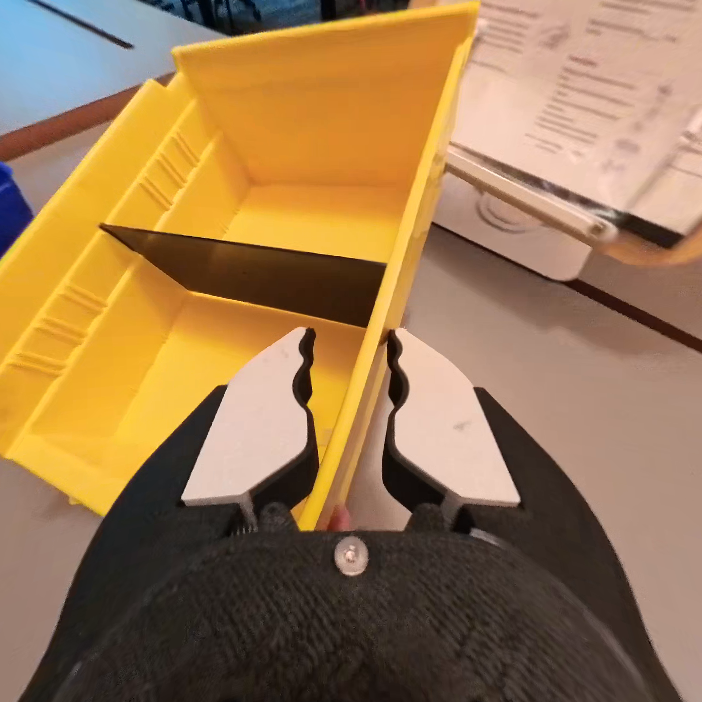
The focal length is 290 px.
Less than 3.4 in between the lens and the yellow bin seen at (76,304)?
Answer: no
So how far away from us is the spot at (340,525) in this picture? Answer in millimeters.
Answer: 138 mm from the camera.
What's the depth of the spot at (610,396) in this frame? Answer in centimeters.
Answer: It's roughly 28.5 cm from the lens.
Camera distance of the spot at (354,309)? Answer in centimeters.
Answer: Roughly 17.9 cm from the viewpoint.
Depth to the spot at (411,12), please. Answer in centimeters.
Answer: 15.5 cm, roughly.
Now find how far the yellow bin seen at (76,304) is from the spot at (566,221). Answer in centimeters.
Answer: Roughly 37.3 cm in a straight line.
